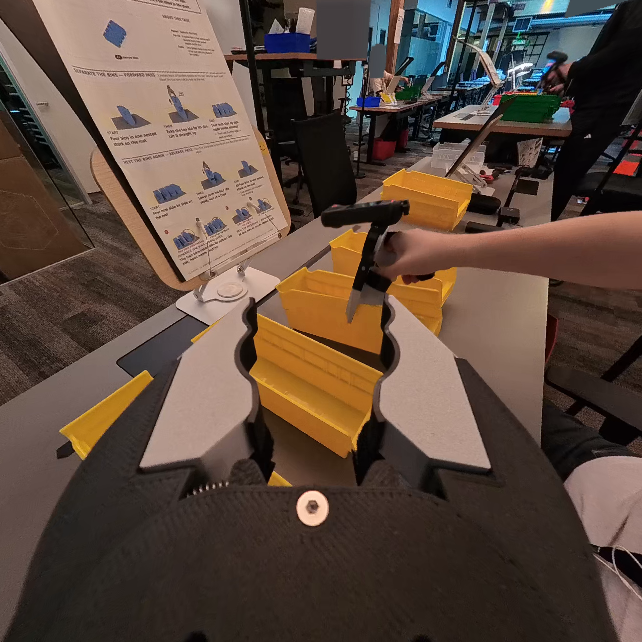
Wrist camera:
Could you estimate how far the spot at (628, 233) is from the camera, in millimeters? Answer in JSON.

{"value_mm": 289}

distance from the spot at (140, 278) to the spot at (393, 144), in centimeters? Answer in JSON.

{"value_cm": 436.4}

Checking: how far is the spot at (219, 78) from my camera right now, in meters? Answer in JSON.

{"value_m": 0.488}

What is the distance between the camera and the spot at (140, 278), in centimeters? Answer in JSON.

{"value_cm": 200.4}

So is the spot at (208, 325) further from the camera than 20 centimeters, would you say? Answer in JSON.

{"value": true}

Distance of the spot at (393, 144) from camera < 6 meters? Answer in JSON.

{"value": true}

